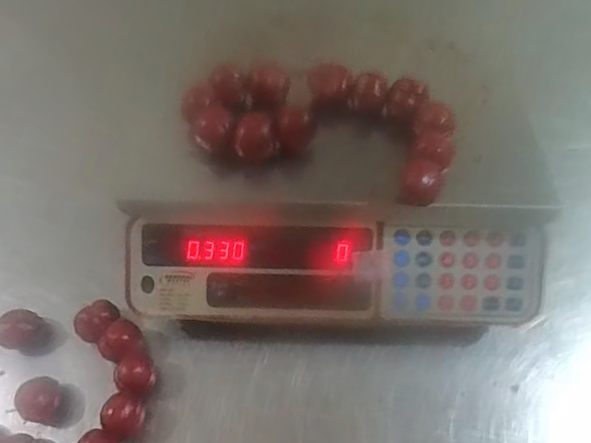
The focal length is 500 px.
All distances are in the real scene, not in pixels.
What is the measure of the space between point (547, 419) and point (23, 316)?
0.46 meters

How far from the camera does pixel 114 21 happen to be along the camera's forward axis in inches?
33.64

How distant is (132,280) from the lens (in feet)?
1.39

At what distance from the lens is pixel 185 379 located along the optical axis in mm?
438

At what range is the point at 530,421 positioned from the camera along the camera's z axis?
416 millimetres

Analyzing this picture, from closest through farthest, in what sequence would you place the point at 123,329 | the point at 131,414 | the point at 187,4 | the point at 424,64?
the point at 131,414
the point at 123,329
the point at 424,64
the point at 187,4

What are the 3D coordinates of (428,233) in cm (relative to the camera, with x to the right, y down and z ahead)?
(11.0, 1.0, 41.3)

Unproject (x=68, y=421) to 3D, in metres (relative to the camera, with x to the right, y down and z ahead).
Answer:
(-0.192, 0.169, 0.422)

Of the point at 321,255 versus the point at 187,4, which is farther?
the point at 187,4

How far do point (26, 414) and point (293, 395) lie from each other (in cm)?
21.7

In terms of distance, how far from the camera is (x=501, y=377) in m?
0.43

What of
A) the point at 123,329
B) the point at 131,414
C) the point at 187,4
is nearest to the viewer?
the point at 131,414

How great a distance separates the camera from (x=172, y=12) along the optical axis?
0.88 m

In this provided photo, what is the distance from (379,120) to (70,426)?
0.38 metres

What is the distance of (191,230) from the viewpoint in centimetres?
42.3

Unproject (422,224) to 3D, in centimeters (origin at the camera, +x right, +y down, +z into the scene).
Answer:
(10.4, 0.2, 41.0)

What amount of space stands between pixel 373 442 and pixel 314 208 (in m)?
0.20

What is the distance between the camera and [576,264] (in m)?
0.49

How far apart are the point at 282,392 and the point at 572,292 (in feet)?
0.95

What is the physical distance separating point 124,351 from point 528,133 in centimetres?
39.5

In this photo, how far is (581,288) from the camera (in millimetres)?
477

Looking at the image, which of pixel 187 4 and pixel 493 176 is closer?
pixel 493 176
